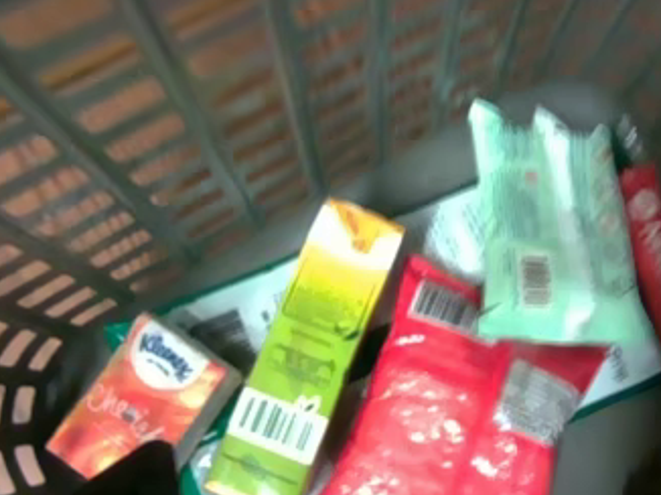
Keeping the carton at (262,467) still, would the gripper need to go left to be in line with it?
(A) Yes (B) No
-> A
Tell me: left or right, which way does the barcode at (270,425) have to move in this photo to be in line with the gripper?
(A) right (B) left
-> A
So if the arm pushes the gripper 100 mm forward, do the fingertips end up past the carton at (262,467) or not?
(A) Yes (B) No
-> B
